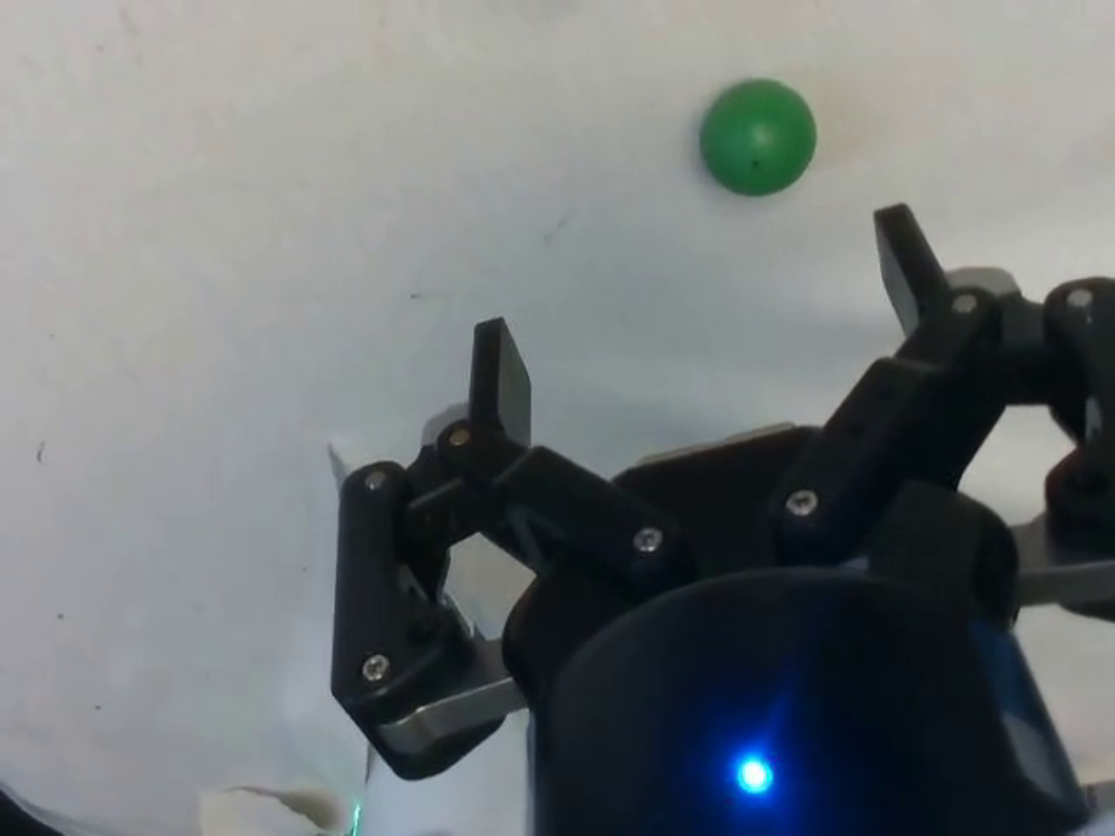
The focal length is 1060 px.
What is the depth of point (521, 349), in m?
0.505
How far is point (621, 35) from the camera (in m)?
0.413
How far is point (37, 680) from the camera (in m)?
0.680
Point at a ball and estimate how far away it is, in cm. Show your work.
Position in the image: (758, 134)
Edges: (699, 137), (816, 137)
Apparent size = 816 - 699 = 117 px
True size: about 4.4 cm
Distance from the camera = focal length * true size / apparent size = 1060 * 4.4 / 117 = 39.9 cm
